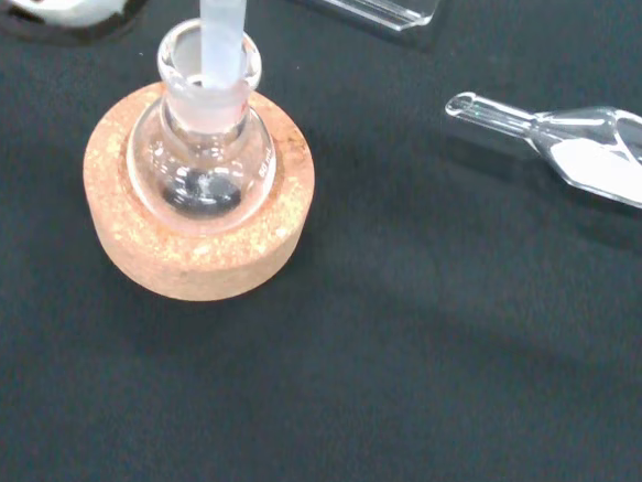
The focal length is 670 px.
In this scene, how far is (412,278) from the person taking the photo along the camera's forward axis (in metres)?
0.262

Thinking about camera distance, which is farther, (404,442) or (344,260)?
(344,260)

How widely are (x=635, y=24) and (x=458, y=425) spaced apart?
0.783 ft

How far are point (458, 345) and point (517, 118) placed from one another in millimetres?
104

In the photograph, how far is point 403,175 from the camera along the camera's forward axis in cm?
28.3

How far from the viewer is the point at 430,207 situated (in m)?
0.279

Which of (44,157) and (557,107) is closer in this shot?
(44,157)

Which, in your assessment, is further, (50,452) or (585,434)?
(585,434)

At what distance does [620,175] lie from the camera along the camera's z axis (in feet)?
0.960

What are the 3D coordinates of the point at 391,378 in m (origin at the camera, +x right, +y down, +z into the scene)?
(0.025, 0.050, 0.243)

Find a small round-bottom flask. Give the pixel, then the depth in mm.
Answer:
(202, 159), 215 mm

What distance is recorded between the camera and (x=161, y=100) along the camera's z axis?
212 millimetres

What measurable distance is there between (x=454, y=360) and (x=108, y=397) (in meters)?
0.123

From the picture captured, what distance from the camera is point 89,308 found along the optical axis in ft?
0.766

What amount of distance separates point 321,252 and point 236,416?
0.070 m

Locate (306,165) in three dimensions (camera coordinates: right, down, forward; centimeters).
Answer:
(-0.5, -2.7, 24.2)

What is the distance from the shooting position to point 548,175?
0.977 feet

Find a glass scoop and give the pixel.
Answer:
[592, 159]

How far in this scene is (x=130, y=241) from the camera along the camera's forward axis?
217 mm
